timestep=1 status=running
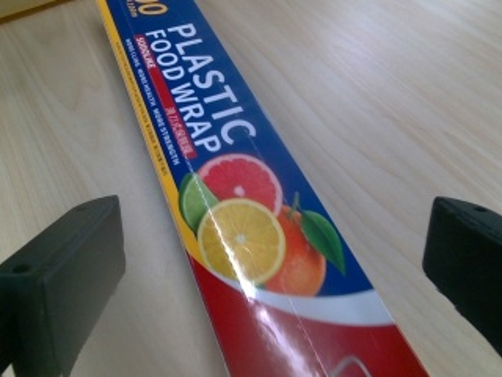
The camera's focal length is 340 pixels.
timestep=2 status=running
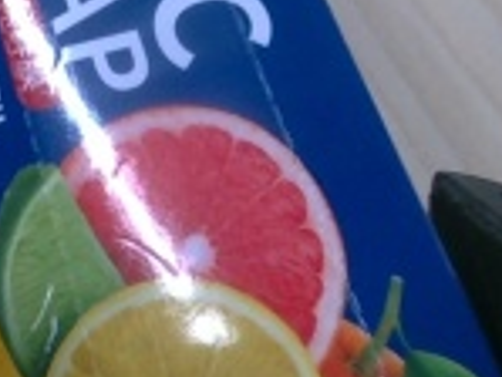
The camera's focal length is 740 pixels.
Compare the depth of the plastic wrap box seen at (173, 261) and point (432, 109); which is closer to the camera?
plastic wrap box seen at (173, 261)
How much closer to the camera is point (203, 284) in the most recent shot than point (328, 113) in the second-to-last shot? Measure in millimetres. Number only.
146
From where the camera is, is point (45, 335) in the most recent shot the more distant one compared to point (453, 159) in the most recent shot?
nope
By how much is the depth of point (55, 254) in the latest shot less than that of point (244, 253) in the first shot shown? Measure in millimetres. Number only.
48
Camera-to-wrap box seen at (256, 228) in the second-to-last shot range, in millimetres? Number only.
121
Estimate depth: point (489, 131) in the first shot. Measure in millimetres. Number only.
208
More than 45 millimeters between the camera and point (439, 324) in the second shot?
yep
